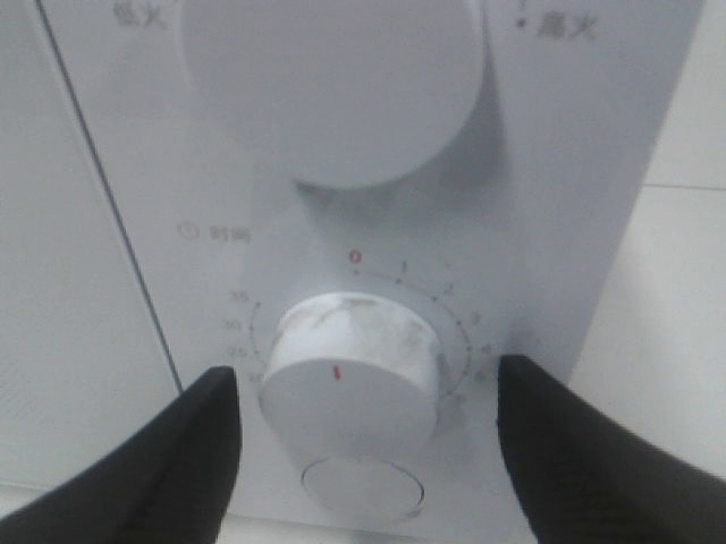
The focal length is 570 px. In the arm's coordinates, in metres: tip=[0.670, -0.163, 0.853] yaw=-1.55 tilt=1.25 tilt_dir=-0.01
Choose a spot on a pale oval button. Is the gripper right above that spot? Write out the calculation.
Pale oval button: at (363, 487)
Spot straight below the gripper: (364, 399)
Offset right in the picture ≈ 0.005 m
Offset up in the picture ≈ 0.009 m (measured parallel to the ground, though from here the point appears below the landing spot)
Picture right, in the arm's axes = (cos(yaw), sin(yaw)) = (cos(-1.55), sin(-1.55)) = (0.021, -1.000)
Picture up, in the arm's axes = (-sin(yaw), cos(yaw)) = (1.000, 0.021)
Move = offset right × picture right + offset up × picture up = 0.005 × (0.021, -1.000) + 0.009 × (1.000, 0.021) = (0.009, -0.005) m
Target = tip + move = (0.670, -0.163) + (0.009, -0.005) = (0.679, -0.168) m
Distance to move = √(0.009² + (-0.005)²) = 0.010 m
Lined up (within 0.02 m)? 0.010 < 0.02, so yes
